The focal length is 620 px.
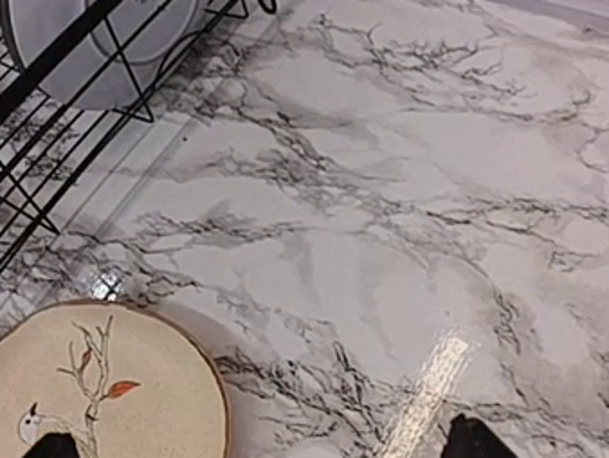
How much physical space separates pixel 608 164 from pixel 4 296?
17.97 inches

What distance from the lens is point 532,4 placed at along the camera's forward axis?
1.644 ft

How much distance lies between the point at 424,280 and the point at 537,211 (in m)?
0.091

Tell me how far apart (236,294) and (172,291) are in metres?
0.047

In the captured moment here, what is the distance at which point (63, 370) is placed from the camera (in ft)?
1.267

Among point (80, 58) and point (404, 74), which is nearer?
point (80, 58)

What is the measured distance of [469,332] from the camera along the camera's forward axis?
36.6 cm

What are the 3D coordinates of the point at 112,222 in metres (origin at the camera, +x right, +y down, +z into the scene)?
(-0.146, -0.003, 0.458)

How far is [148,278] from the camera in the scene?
42.6cm

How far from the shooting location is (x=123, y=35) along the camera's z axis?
429 mm

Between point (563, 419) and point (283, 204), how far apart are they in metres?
0.236

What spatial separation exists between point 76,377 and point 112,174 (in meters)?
0.177

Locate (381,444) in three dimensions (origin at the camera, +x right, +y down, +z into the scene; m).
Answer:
(0.045, 0.123, 0.341)

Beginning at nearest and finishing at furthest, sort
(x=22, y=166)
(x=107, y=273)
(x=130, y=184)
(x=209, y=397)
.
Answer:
(x=209, y=397)
(x=107, y=273)
(x=130, y=184)
(x=22, y=166)

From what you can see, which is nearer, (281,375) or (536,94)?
(281,375)

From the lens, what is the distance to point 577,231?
38.5 cm

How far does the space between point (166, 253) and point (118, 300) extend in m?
0.048

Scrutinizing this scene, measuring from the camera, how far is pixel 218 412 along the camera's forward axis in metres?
0.343

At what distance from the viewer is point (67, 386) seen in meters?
0.380

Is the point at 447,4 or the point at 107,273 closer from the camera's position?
the point at 107,273

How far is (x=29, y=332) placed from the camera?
392mm

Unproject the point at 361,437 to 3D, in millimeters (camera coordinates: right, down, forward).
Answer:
(34, 120, 345)

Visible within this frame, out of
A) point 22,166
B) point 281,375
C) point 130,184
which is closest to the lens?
point 281,375
